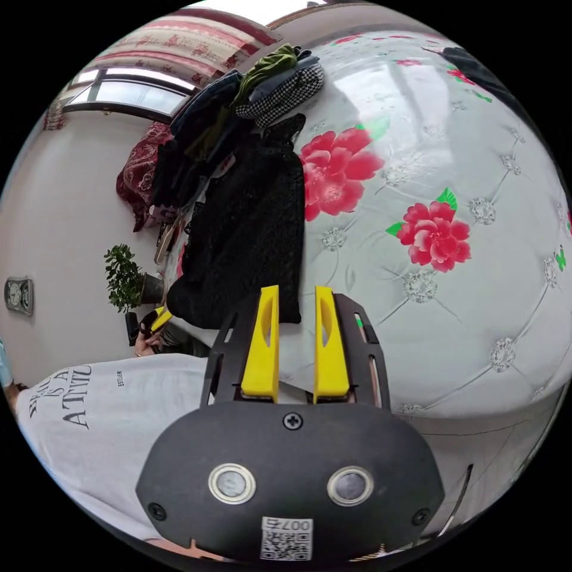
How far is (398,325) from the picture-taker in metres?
0.138

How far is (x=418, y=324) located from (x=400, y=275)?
0.050 m

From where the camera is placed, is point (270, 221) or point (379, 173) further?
point (270, 221)

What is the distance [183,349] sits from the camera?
1.186 metres

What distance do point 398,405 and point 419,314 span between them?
0.314ft

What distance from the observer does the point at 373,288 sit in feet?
0.524

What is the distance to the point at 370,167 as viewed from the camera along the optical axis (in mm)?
167

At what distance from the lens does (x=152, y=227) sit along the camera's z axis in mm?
1073

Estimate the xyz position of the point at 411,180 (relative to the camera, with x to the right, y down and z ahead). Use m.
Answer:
(0.141, -0.128, 0.133)

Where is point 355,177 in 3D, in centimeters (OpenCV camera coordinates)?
(9.1, -15.4, 18.2)

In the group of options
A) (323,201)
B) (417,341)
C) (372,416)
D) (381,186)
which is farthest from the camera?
(323,201)

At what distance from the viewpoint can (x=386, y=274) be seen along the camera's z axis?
15.3cm

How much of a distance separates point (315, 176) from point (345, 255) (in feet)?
0.489

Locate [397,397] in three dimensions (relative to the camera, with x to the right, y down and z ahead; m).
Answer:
(0.111, 0.105, 0.129)

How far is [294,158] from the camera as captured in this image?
0.807 feet

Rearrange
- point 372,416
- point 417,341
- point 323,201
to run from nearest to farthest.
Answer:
1. point 372,416
2. point 417,341
3. point 323,201

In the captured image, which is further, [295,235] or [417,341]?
[295,235]

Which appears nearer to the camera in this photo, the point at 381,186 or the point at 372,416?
the point at 372,416

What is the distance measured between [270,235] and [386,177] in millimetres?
185

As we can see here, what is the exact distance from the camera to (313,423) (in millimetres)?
43

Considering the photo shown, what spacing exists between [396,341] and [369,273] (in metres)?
0.075

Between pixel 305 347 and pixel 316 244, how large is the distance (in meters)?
0.134

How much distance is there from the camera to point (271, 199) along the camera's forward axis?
10.55 inches
